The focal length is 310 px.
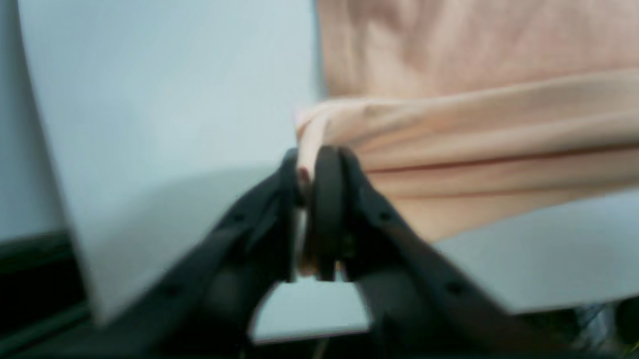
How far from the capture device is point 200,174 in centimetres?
27.3

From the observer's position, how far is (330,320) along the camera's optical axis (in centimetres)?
24.6

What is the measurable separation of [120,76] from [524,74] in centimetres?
33.8

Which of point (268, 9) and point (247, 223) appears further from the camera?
point (268, 9)

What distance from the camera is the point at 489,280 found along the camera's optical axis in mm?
207

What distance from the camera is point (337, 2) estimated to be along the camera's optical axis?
23.2 cm

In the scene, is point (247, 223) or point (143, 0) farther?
point (143, 0)

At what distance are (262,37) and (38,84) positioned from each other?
0.277 meters

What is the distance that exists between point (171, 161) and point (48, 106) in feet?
0.590

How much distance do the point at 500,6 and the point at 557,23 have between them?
1.36 inches

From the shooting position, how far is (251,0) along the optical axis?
0.843 ft

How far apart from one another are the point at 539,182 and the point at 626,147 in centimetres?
4.6

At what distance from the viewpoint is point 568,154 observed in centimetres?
18.0

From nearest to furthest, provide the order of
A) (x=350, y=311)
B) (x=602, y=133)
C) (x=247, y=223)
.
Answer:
(x=247, y=223) → (x=602, y=133) → (x=350, y=311)

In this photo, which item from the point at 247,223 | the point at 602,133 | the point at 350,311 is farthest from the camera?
the point at 350,311

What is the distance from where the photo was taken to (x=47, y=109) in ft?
1.101

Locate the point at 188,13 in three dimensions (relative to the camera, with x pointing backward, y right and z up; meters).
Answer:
(-0.275, -0.115, 0.146)

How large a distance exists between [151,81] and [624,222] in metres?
0.373

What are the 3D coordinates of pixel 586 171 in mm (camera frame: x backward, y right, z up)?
(-179, 154, 5)

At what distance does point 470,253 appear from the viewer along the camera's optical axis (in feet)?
0.671

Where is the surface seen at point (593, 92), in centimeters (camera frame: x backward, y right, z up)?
(-17.6, 15.4, 4.9)

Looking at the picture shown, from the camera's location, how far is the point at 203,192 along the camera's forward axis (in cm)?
27.2

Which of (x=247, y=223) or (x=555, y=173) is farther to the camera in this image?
(x=555, y=173)
